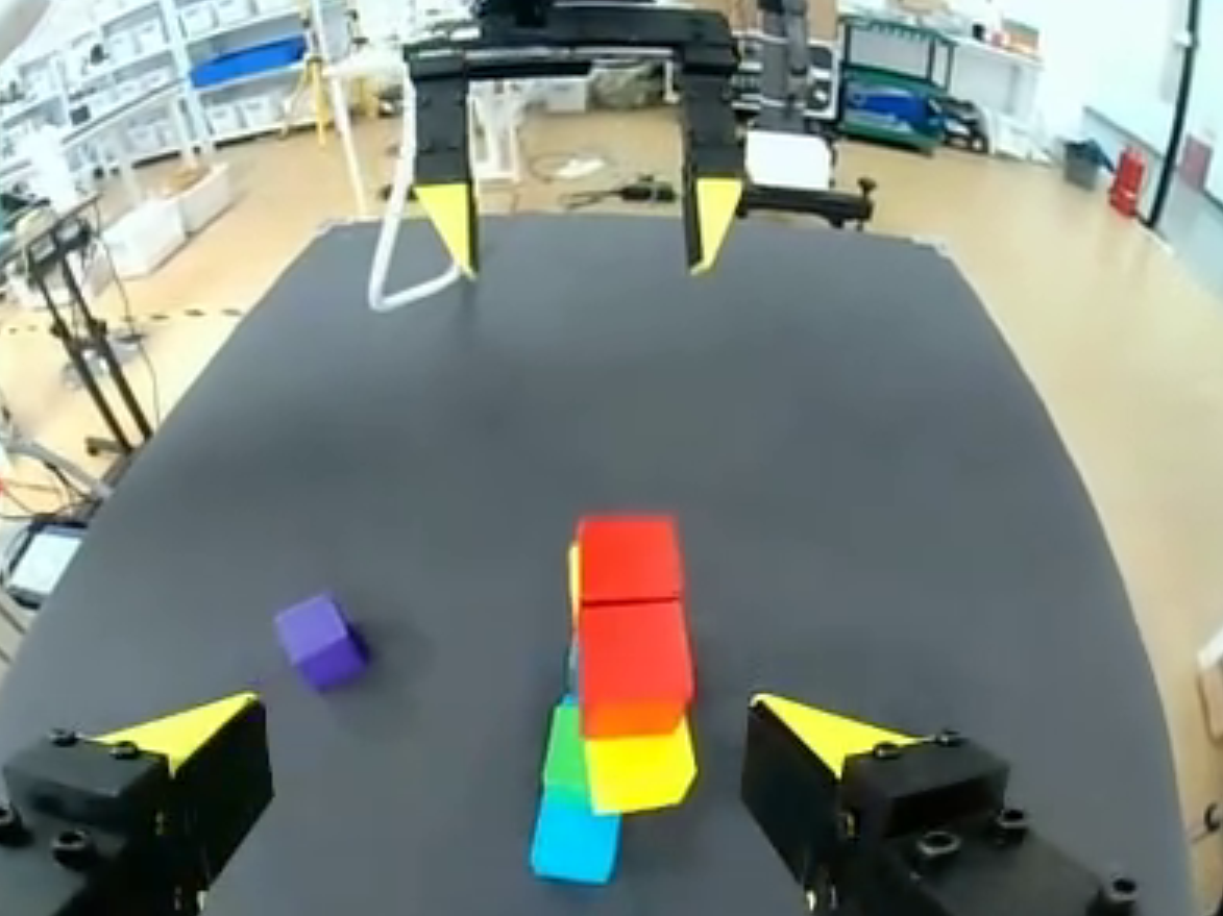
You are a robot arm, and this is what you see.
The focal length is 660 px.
1. To move the view from the red cube near <630, 561> over to the purple cube near <317, 639>, should the frame pan right or left?
left
2. If the red cube near <630, 561> and the purple cube near <317, 639> traded places, would the red cube near <630, 561> end up to the left or right of the purple cube near <317, 639>?
left
